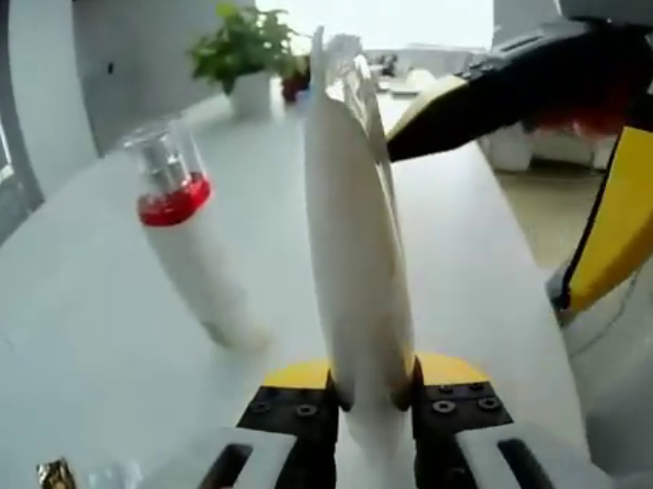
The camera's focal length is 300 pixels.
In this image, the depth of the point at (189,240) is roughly 5.6 inches.
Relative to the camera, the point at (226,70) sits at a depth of 27.7 inches.
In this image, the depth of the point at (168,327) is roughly 9.3 inches.
